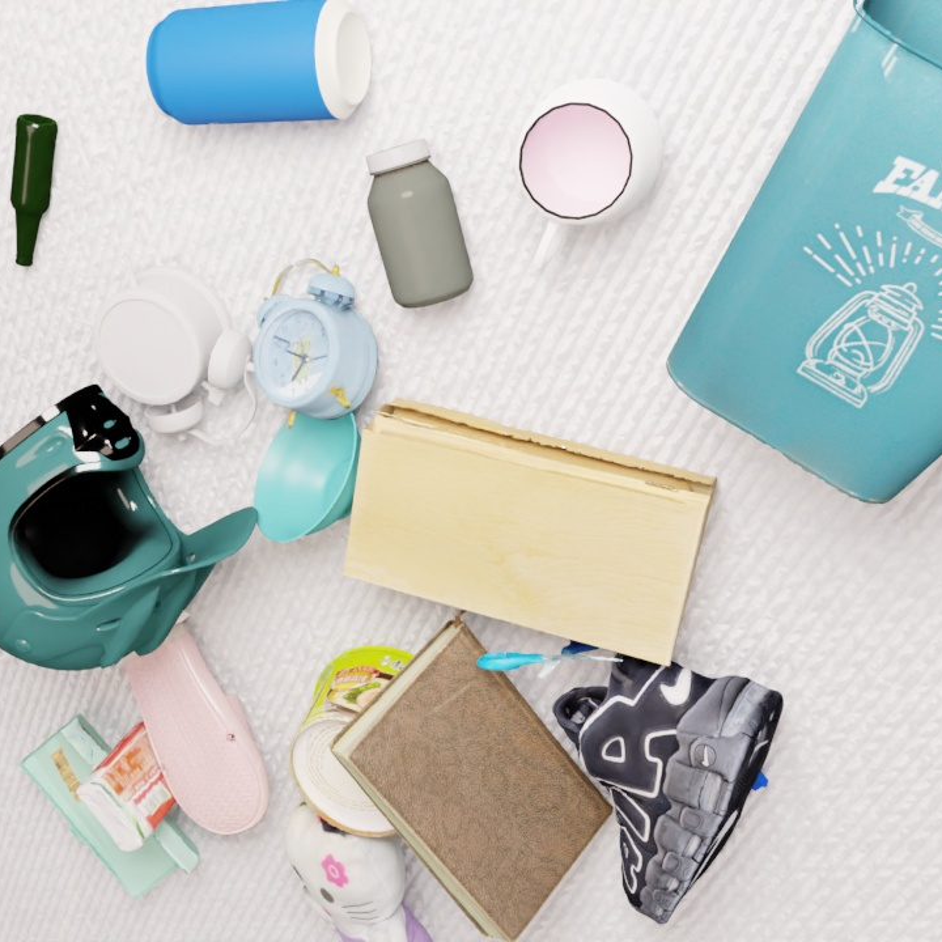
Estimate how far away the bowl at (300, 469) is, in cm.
94.0
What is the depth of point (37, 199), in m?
0.964
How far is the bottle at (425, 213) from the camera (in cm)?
83.7
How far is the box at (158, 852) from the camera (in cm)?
118.1
